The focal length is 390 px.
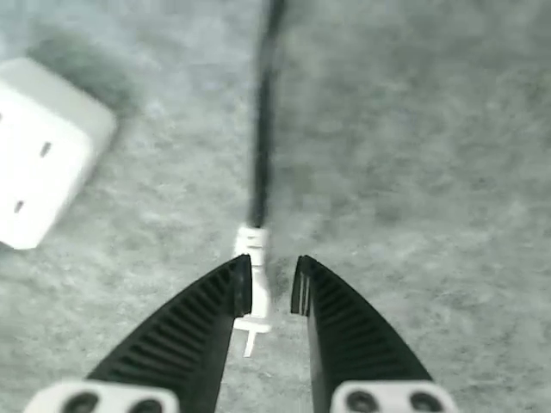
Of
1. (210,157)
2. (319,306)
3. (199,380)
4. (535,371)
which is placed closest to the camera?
(199,380)

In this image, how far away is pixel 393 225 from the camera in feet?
0.444

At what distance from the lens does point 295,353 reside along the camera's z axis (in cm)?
17.4

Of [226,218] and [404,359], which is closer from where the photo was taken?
[404,359]

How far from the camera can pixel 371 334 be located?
3.73 inches

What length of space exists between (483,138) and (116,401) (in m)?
0.116

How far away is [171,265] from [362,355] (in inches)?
3.57

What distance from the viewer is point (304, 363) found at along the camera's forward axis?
7.00 inches

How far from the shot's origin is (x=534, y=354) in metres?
0.169

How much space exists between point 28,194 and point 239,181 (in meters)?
0.064

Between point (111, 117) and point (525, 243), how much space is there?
0.145 metres

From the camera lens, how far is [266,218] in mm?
137

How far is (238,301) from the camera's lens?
115 millimetres

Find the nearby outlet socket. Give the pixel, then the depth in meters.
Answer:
[43, 164], 0.114 meters

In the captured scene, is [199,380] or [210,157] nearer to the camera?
[199,380]

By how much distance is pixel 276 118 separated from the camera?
0.118 meters

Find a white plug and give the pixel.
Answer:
[256, 293]

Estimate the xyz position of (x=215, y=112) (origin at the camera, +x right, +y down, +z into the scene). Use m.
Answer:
(-0.017, -0.027, 0.119)

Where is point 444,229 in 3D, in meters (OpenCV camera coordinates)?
(0.060, 0.009, 0.135)
